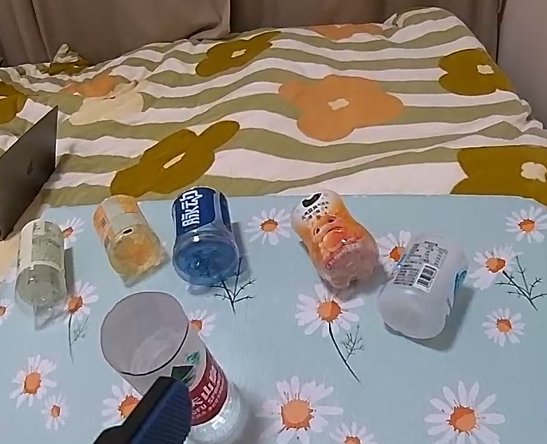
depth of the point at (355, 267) 38.2 centimetres
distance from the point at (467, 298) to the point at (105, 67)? 149.4 centimetres
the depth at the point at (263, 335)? 38.2 centimetres
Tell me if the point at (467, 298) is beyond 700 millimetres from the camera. No
